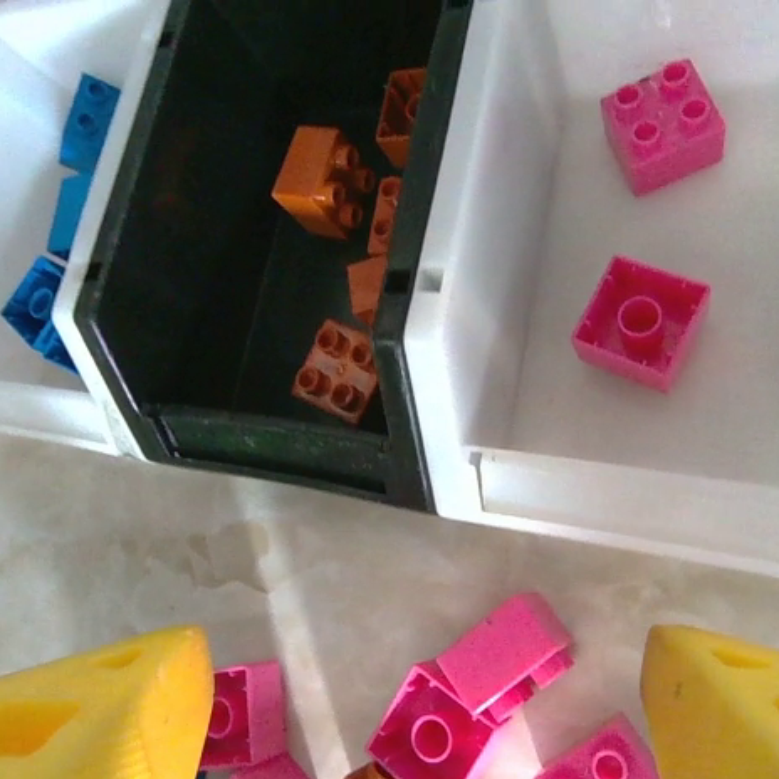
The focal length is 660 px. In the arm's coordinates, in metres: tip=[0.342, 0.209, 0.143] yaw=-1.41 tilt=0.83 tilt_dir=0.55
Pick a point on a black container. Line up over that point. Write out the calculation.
Black container: pixel (209, 294)
Spot straight below the gripper: (579, 633)
Error right in the image ≈ -0.129 m
Error up in the image ≈ 0.126 m
Image right, in the arm's axes = (cos(yaw), sin(yaw)) = (cos(-1.41), sin(-1.41)) = (0.160, -0.987)
Image up, in the arm's axes = (-sin(yaw), cos(yaw)) = (0.987, 0.160)
Move = error right · image right + error up · image up = -0.129 · (0.160, -0.987) + 0.126 · (0.987, 0.160) = (0.104, 0.147) m
Goal = tip + move = (0.342, 0.209) + (0.104, 0.147) = (0.446, 0.356) m
Distance to move = √(0.104² + 0.147²) = 0.180 m
Lined up to begin with (within 0.02 m)? 0.180 ≥ 0.02, so no
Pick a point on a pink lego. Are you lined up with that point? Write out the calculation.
Pink lego: pixel (663, 121)
Spot straight below the gripper: (579, 633)
Error right in the image ≈ 0.044 m
Error up in the image ≈ 0.162 m
Image right, in the arm's axes = (cos(yaw), sin(yaw)) = (cos(-1.41), sin(-1.41)) = (0.160, -0.987)
Image up, in the arm's axes = (-sin(yaw), cos(yaw)) = (0.987, 0.160)
Move = error right · image right + error up · image up = 0.044 · (0.160, -0.987) + 0.162 · (0.987, 0.160) = (0.167, -0.018) m
Goal = tip + move = (0.342, 0.209) + (0.167, -0.018) = (0.509, 0.191) m
Distance to move = √(0.167² + (-0.018)²) = 0.168 m
Lined up (within 0.02 m)? 0.168 ≥ 0.02, so no
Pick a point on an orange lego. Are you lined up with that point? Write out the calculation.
Orange lego: pixel (319, 185)
Spot straight below the gripper: (579, 633)
Error right in the image ≈ -0.080 m
Error up in the image ≈ 0.163 m
Image right, in the arm's axes = (cos(yaw), sin(yaw)) = (cos(-1.41), sin(-1.41)) = (0.160, -0.987)
Image up, in the arm's axes = (-sin(yaw), cos(yaw)) = (0.987, 0.160)
Move = error right · image right + error up · image up = -0.080 · (0.160, -0.987) + 0.163 · (0.987, 0.160) = (0.148, 0.105) m
Goal = tip + move = (0.342, 0.209) + (0.148, 0.105) = (0.490, 0.314) m
Distance to move = √(0.148² + 0.105²) = 0.181 m
Lined up (within 0.02 m)? 0.181 ≥ 0.02, so no
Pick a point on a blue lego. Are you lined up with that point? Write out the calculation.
Blue lego: pixel (96, 96)
Spot straight below the gripper: (579, 633)
Error right in the image ≈ -0.191 m
Error up in the image ≈ 0.230 m
Image right, in the arm's axes = (cos(yaw), sin(yaw)) = (cos(-1.41), sin(-1.41)) = (0.160, -0.987)
Image up, in the arm's axes = (-sin(yaw), cos(yaw)) = (0.987, 0.160)
Move = error right · image right + error up · image up = -0.191 · (0.160, -0.987) + 0.230 · (0.987, 0.160) = (0.196, 0.225) m
Goal = tip + move = (0.342, 0.209) + (0.196, 0.225) = (0.538, 0.434) m
Distance to move = √(0.196² + 0.225²) = 0.298 m
Lined up (within 0.02 m)? 0.298 ≥ 0.02, so no
